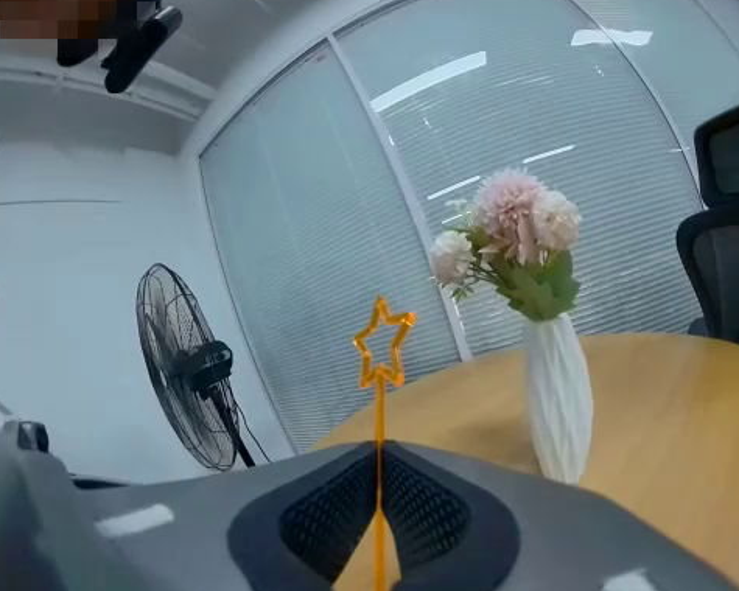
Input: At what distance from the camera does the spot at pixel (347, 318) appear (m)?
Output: Approximately 0.969 meters.
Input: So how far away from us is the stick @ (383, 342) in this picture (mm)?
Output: Approximately 901 millimeters.
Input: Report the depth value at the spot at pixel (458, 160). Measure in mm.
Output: Approximately 738 millimeters.
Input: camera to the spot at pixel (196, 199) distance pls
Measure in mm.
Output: Approximately 1329 millimeters.
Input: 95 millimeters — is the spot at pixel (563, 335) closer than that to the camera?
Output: No.
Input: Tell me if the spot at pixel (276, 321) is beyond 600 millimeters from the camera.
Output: Yes.
